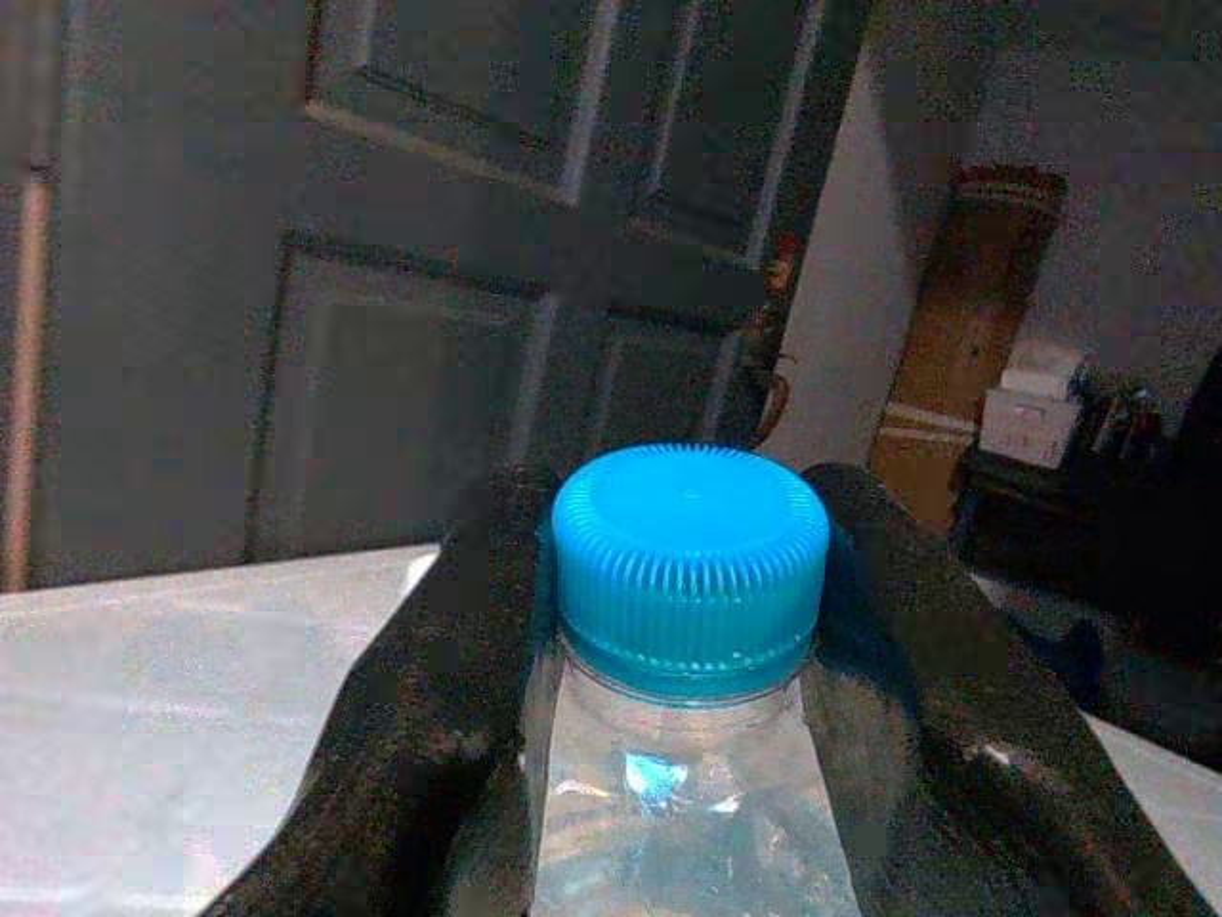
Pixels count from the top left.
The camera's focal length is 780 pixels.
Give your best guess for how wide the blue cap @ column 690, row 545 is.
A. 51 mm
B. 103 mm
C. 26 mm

C. 26 mm

